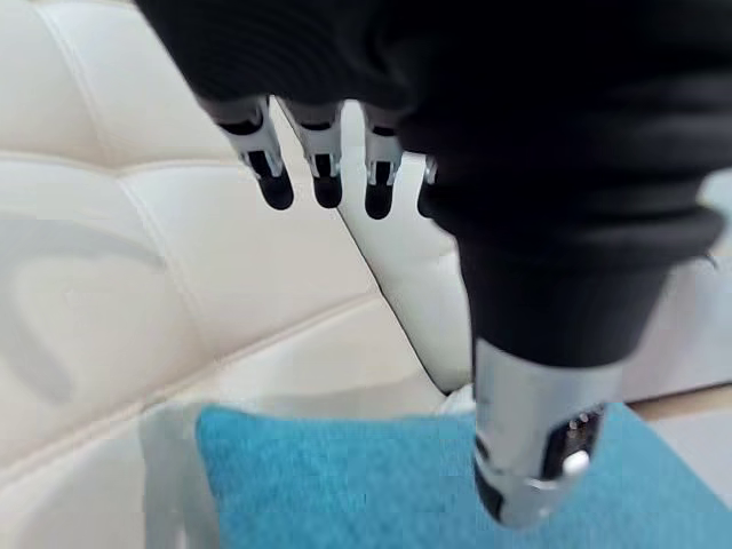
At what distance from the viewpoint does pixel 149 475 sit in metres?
0.20

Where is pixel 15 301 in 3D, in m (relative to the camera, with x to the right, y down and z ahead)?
(-0.204, 0.009, 0.194)

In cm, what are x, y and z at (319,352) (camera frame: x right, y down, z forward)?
(-5.5, 6.8, 34.6)

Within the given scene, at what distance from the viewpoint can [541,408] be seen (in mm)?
60

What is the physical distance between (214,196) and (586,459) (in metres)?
0.35

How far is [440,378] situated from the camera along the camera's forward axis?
49.0 cm

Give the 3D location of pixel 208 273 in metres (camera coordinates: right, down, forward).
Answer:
(-0.143, -0.010, 0.298)

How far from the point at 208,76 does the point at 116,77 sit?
1.161ft

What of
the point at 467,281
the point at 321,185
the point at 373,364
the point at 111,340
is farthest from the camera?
the point at 373,364

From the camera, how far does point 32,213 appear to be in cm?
22.2

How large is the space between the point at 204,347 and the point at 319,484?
15.0 cm

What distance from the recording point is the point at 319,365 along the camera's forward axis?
13.35 inches

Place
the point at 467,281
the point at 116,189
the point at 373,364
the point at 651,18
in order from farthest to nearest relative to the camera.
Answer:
1. the point at 373,364
2. the point at 116,189
3. the point at 467,281
4. the point at 651,18

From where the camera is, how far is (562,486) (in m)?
0.07

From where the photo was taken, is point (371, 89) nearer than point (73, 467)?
Yes

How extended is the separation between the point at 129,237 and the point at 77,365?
0.343 feet

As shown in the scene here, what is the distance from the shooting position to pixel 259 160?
14.4 centimetres

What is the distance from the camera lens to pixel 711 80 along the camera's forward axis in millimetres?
38

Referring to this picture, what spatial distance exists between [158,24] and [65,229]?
0.24m

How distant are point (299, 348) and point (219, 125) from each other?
9.87 inches

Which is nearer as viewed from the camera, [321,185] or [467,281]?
[467,281]

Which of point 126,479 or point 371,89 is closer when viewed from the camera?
point 371,89

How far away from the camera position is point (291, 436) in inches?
7.30
